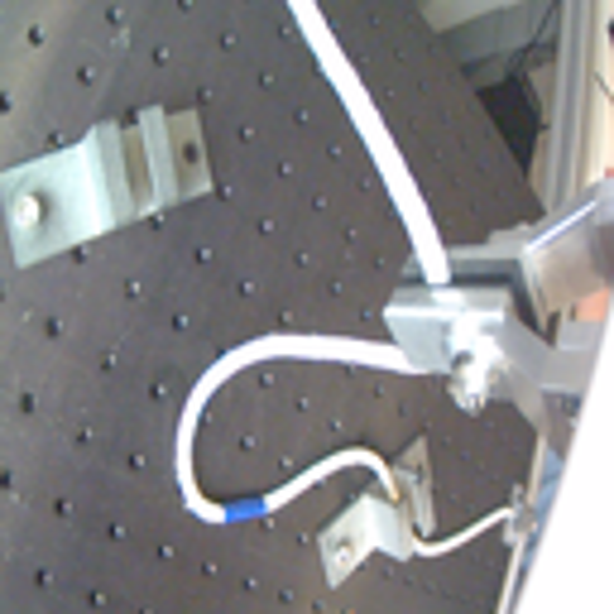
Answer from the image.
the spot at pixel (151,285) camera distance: 0.211 metres.
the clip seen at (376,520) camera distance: 0.284 metres.
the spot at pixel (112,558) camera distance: 0.200 metres.
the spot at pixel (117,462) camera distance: 0.202 metres.
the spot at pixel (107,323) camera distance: 0.200 metres.
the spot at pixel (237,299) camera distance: 0.237 metres.
